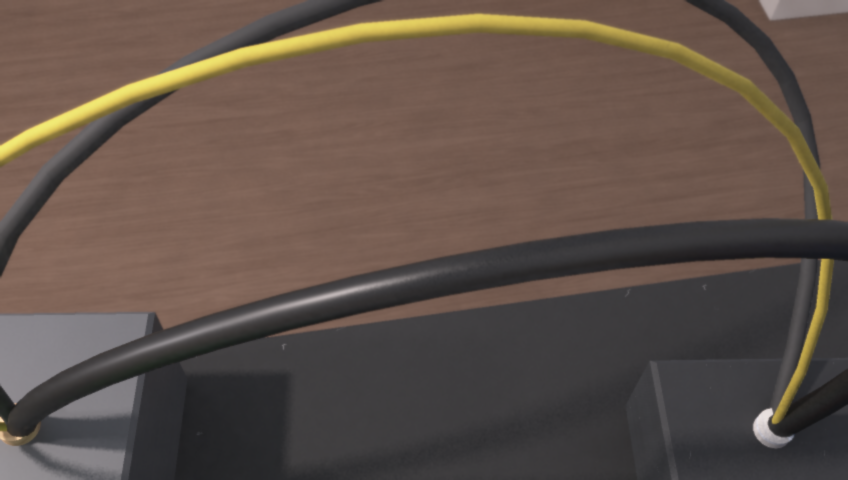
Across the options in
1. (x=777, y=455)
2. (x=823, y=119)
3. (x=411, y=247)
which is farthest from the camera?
(x=823, y=119)

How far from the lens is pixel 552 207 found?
1320 millimetres

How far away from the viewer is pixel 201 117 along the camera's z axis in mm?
1402

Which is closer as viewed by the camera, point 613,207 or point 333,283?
point 333,283

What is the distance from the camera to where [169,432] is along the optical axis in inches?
14.60

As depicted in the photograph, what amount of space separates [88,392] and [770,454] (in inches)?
9.79

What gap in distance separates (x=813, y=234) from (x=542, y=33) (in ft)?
0.324

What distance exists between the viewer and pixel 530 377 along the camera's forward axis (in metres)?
0.410

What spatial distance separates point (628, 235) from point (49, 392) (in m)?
0.183

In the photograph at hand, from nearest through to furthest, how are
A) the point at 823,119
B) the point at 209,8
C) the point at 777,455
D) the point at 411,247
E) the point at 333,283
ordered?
the point at 333,283
the point at 777,455
the point at 411,247
the point at 823,119
the point at 209,8

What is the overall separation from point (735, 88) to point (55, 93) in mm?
1413

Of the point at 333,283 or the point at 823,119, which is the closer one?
the point at 333,283

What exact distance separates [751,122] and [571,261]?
131.7 centimetres

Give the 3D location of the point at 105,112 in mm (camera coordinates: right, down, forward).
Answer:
(-59, -24, 164)

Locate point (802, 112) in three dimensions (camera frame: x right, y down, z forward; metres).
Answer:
(0.141, -0.047, 0.327)

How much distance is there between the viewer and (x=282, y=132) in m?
1.389

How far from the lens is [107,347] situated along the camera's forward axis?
0.339 meters

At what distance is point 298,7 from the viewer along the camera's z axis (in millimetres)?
229

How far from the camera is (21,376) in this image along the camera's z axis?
332mm

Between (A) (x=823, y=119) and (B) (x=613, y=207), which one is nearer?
(B) (x=613, y=207)

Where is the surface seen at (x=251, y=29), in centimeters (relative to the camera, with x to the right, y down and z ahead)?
(-4.4, -5.4, 22.6)

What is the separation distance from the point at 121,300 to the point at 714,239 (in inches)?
43.96

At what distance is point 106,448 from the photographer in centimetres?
31.7
